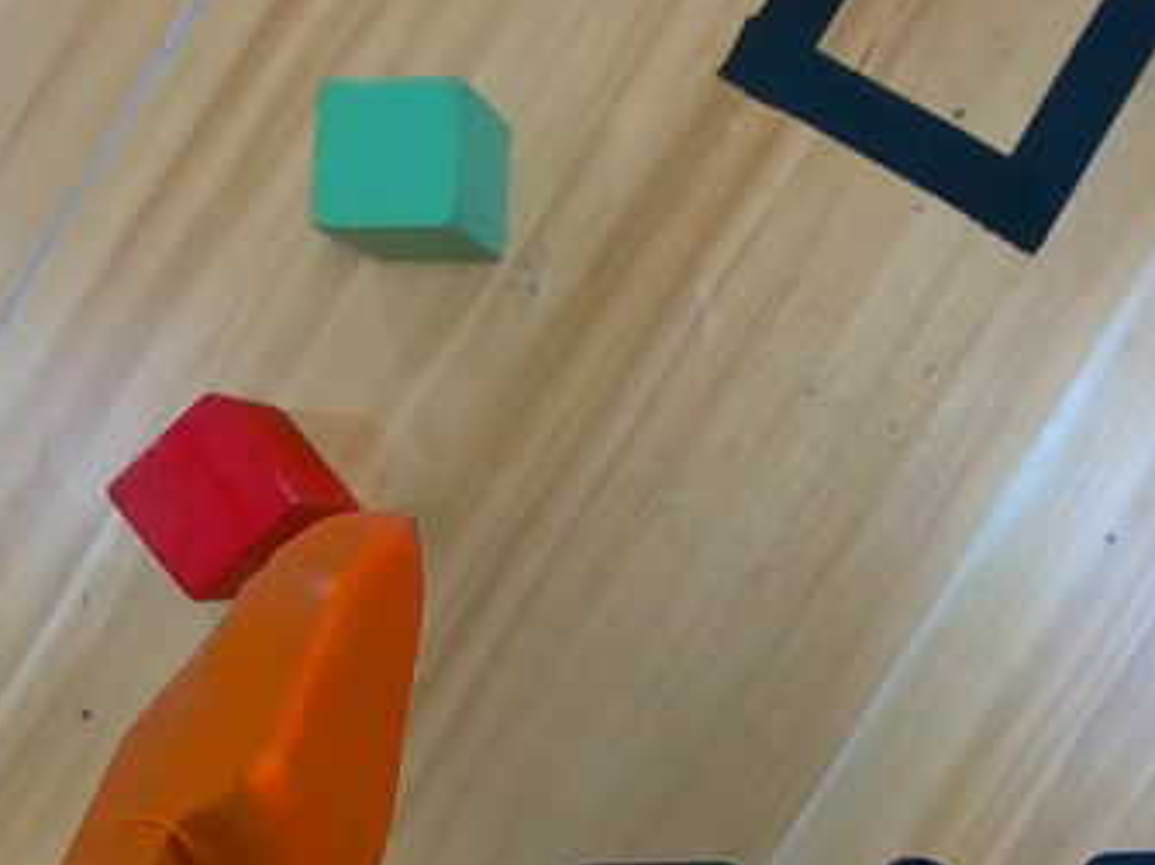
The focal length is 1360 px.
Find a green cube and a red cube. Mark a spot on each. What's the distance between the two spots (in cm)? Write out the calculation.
Green cube: pixel (408, 160), depth ~ 35.4 cm
Red cube: pixel (225, 487), depth ~ 35.3 cm
Difference in the image plane ~ 9.8 cm
Depth difference = 35.4 - 35.3 = 0.1 cm
Distance = sqrt(difference in the image plane**2 + depth difference**2) = sqrt(9.8**2 + 0.1**2) = 9.8 cm
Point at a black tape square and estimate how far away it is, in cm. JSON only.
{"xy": [973, 5], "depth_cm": 37.6}
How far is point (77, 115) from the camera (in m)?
0.415
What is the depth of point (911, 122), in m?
0.376
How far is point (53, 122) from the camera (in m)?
0.416
